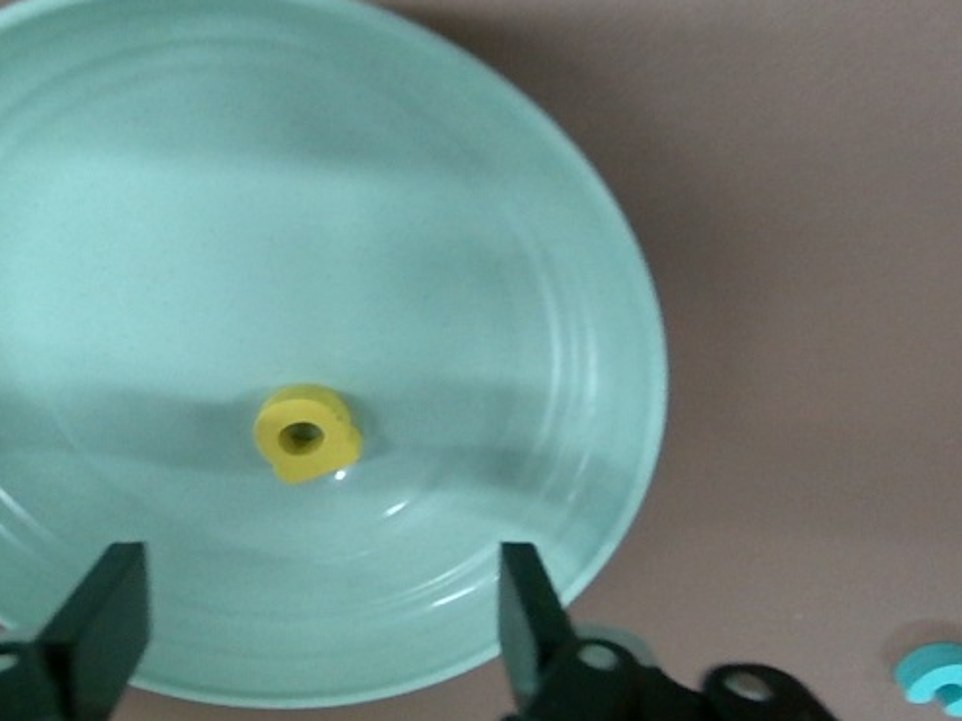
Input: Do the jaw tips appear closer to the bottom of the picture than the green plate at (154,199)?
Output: Yes
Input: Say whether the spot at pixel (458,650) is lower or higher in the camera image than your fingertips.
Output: Lower
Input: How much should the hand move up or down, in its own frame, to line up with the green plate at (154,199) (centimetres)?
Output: Up: 8.1 centimetres
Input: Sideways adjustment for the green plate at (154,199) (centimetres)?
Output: Left: 4.1 centimetres
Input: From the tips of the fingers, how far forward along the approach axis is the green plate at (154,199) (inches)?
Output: 0.8 inches
